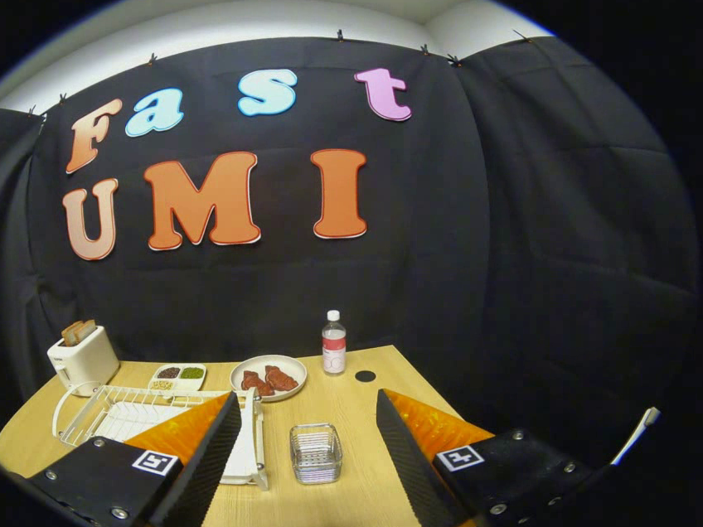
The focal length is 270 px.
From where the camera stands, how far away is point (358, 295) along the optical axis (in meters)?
0.811

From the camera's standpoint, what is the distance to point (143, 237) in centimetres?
62.6

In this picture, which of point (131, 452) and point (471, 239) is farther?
point (471, 239)

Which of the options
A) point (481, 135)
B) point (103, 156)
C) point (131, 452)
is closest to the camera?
point (131, 452)

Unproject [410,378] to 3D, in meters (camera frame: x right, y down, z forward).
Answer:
(0.154, 0.311, 0.593)

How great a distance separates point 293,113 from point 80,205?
78.2 cm

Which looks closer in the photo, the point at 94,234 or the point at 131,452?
the point at 131,452

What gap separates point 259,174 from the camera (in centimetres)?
68.5

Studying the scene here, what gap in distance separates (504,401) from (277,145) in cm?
117.6

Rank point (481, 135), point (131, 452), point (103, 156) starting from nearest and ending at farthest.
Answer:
point (131, 452)
point (103, 156)
point (481, 135)

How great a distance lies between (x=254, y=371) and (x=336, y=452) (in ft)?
1.306

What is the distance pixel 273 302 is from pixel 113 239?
1.877 feet

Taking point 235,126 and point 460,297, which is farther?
point 460,297

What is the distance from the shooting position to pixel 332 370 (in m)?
0.618

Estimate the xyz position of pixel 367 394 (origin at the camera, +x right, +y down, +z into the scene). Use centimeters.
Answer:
(4.7, 33.1, 54.2)

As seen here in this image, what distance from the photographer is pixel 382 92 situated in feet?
2.371

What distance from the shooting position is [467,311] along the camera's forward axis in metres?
0.853

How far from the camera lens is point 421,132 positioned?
775 millimetres

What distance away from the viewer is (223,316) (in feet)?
2.374

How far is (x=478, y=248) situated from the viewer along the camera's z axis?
839 millimetres

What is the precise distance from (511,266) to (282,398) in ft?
2.509

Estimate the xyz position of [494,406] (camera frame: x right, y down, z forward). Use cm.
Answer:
(54.8, 55.8, 74.7)

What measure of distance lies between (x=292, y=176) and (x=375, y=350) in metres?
0.615
